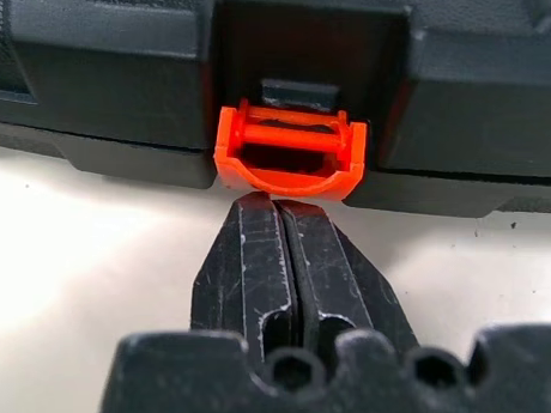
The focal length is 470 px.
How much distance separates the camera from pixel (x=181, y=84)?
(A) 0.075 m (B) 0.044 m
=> (A) 0.075 m
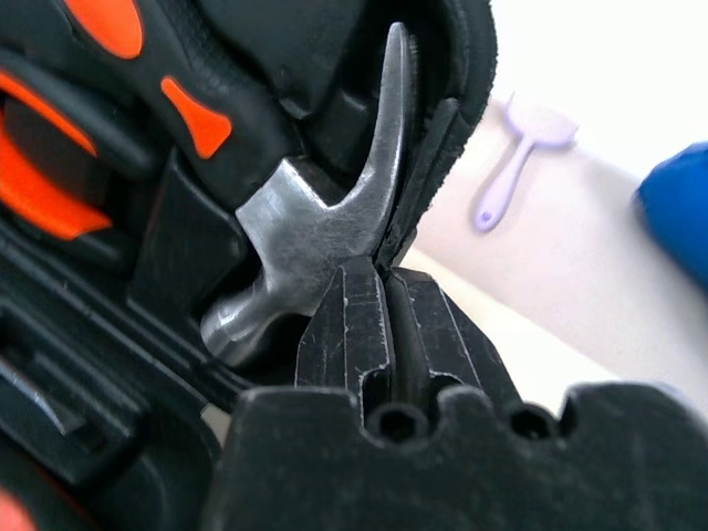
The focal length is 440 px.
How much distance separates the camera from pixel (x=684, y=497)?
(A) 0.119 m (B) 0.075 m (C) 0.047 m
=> (C) 0.047 m
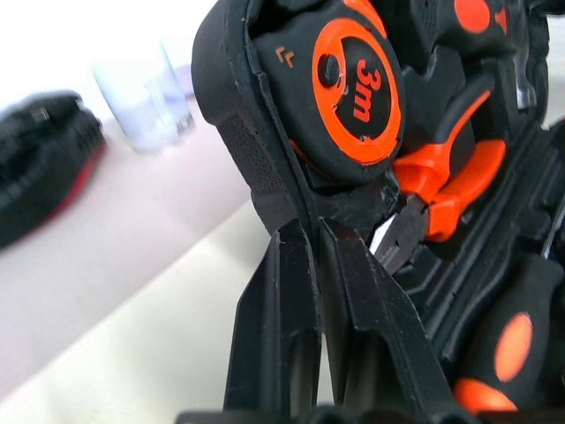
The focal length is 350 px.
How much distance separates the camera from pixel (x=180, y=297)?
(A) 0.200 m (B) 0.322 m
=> (A) 0.200 m
